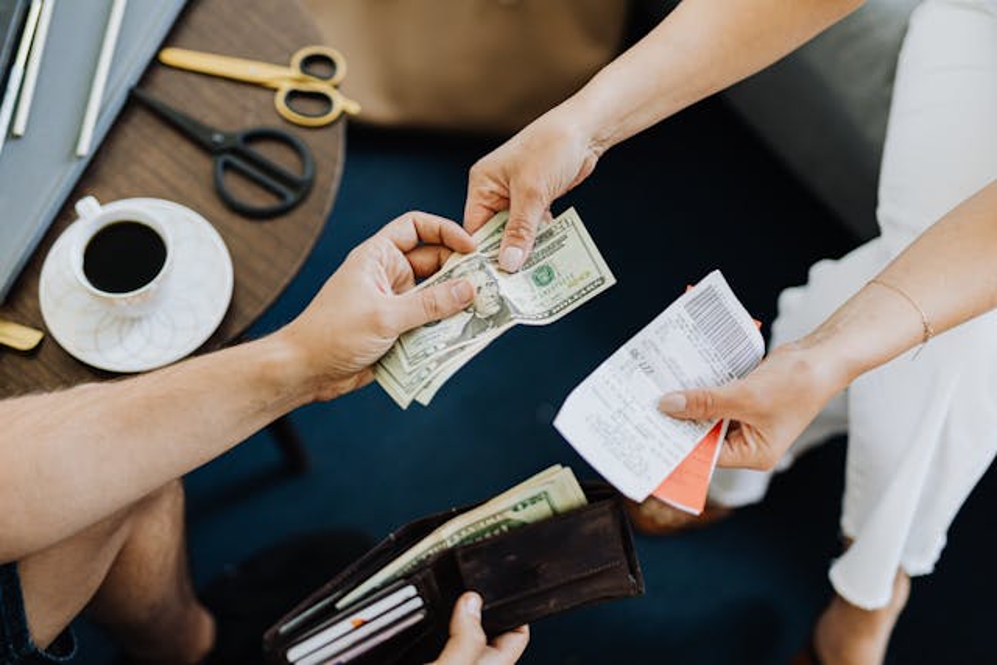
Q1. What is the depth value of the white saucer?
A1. 93.5 centimeters.

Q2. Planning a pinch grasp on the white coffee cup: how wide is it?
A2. 8.3 centimeters.

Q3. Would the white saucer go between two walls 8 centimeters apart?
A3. No.

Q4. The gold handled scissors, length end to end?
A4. 14.9 centimeters.

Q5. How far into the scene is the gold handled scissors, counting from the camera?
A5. 100.2 centimeters.

